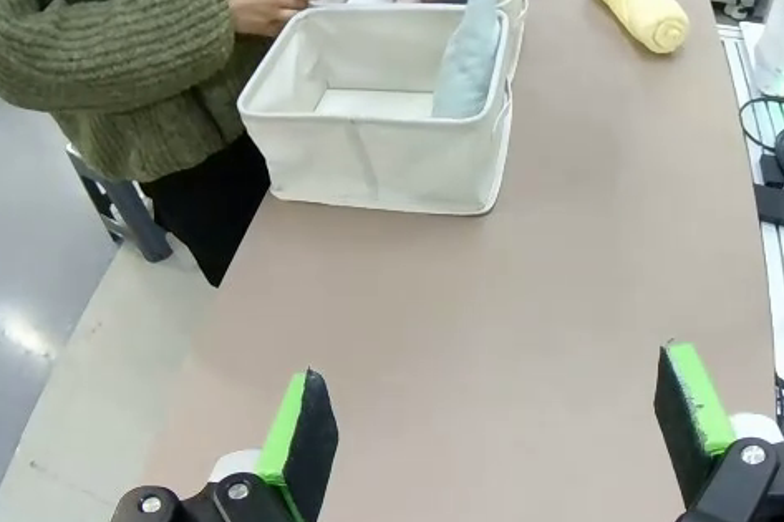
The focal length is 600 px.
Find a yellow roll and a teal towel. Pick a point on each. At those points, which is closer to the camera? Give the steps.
Yellow roll: at (655, 20), depth ≈ 78.5 cm
Teal towel: at (468, 63), depth ≈ 64.7 cm
Comparison: 64.7 < 78.5
Answer: teal towel
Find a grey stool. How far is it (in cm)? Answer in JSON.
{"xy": [136, 227], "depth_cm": 174.2}
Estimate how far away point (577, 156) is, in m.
0.72
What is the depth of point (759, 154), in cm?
88.3
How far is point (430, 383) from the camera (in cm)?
55.3
